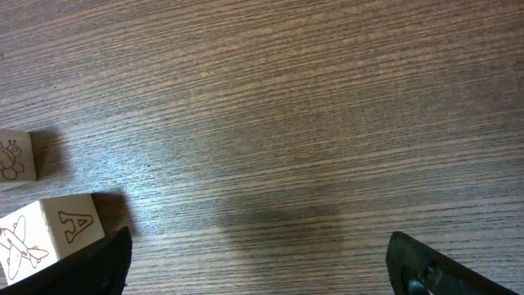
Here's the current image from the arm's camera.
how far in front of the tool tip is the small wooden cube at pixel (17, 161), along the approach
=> 0.055 m.
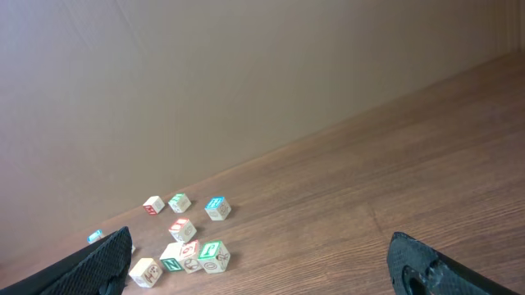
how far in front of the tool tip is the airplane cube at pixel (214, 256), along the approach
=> 0.189 m.
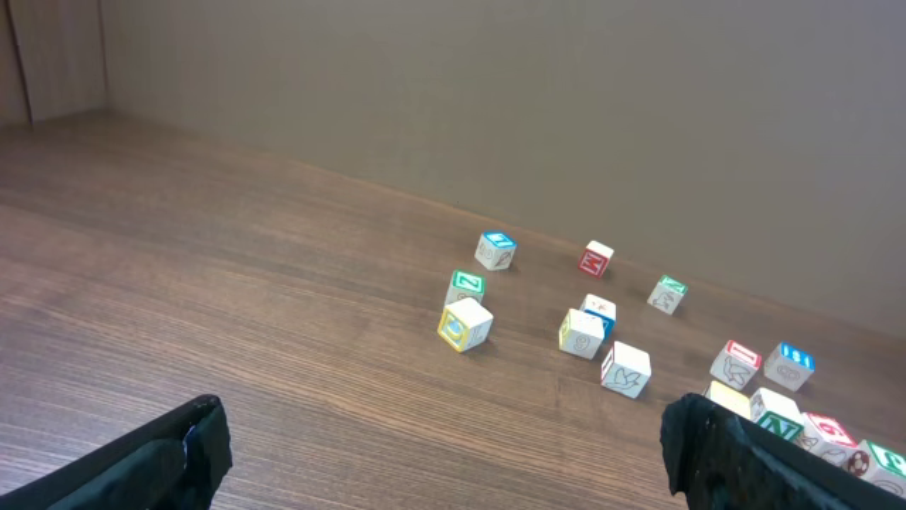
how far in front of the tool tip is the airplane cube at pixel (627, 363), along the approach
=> 0.227 m.
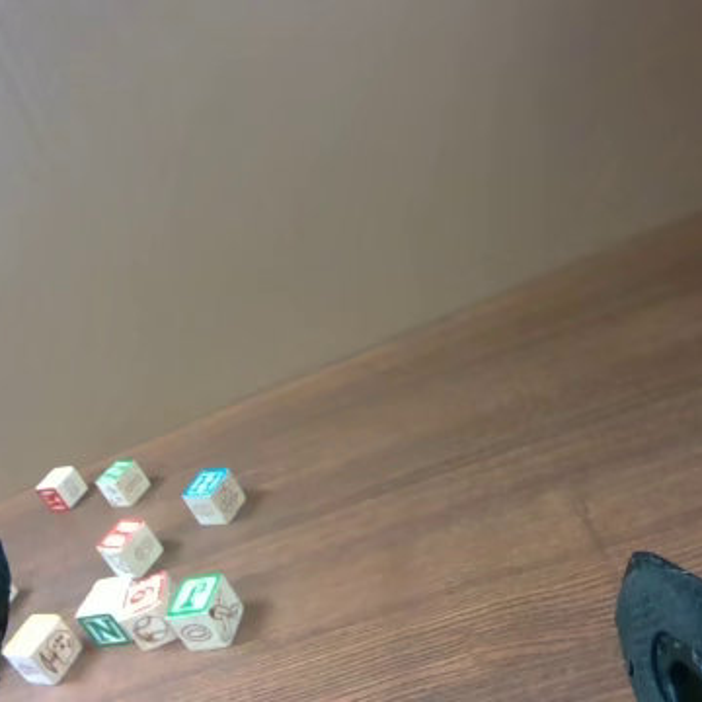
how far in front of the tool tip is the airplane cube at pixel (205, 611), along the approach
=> 0.188 m.
